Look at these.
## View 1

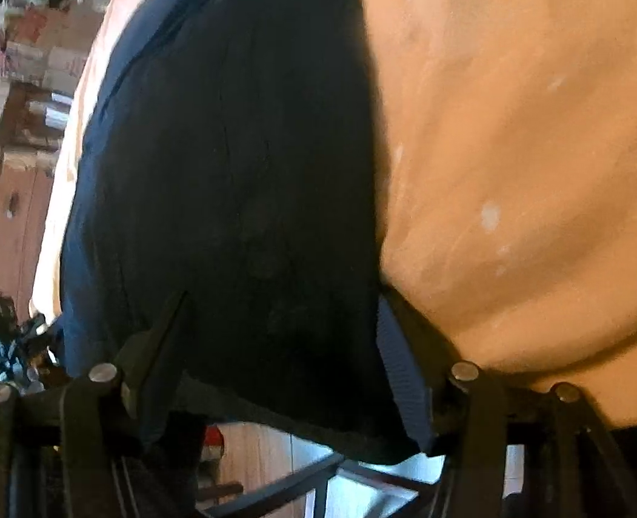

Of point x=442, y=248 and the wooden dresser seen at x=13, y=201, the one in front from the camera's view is point x=442, y=248.
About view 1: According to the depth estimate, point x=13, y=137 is 1436 mm from the camera.
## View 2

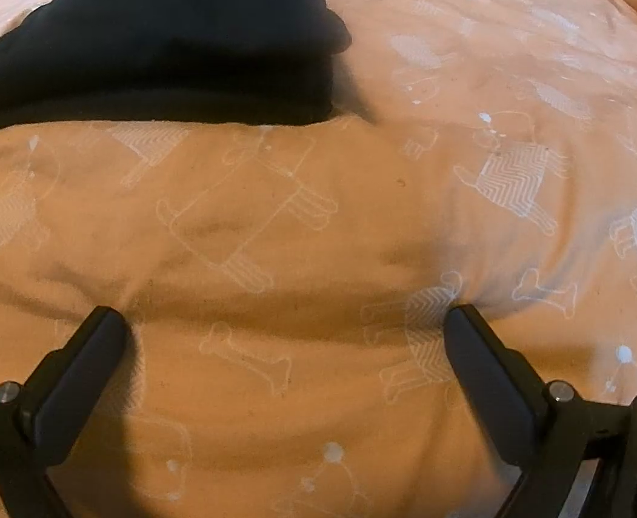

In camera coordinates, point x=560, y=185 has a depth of 137 mm.
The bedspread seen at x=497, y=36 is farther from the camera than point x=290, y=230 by 72 mm.
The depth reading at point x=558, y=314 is 116 mm.
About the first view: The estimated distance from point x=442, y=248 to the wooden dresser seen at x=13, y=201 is 1731 mm.
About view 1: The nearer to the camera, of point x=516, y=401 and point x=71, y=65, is point x=516, y=401.
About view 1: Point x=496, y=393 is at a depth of 69 mm.
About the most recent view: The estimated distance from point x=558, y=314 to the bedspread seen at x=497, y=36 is 184 mm.
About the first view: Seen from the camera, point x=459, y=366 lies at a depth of 78 mm.
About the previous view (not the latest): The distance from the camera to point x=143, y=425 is 67 mm.
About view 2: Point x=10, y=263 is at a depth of 109 mm.
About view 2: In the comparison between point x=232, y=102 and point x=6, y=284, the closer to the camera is point x=6, y=284.
